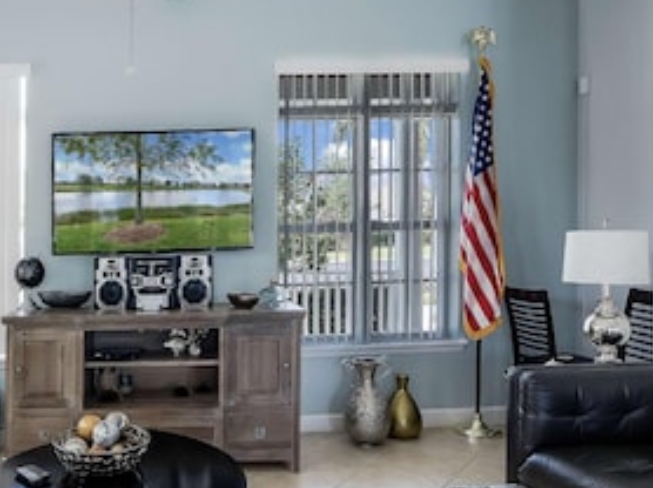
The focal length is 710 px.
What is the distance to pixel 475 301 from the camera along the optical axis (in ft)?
15.4

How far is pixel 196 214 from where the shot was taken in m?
4.36

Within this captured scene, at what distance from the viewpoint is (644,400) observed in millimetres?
3039

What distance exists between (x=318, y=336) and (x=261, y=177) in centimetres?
113

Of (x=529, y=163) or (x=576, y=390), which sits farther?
(x=529, y=163)

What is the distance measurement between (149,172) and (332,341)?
1653 mm

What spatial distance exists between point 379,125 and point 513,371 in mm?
2264

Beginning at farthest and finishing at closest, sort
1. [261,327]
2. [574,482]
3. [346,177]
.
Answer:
[346,177], [261,327], [574,482]

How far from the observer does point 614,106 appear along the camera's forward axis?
486 cm

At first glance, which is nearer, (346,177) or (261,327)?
(261,327)

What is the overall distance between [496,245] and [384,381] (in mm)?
1124

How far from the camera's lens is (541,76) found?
5100mm

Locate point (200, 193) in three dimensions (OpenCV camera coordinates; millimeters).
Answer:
(-804, -313, 4371)

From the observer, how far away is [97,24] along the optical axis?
4335 millimetres

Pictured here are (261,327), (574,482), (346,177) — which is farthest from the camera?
(346,177)

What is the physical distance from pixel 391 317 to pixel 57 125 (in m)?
2.53

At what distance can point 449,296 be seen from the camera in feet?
16.4

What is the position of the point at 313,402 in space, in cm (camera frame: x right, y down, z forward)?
(-11, 105, 471)

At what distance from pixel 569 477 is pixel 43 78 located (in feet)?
11.8

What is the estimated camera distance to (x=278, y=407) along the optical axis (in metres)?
4.03

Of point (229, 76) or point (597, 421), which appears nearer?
point (597, 421)

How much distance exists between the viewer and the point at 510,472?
9.87ft

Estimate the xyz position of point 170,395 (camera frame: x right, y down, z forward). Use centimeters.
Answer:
(-95, 91, 412)
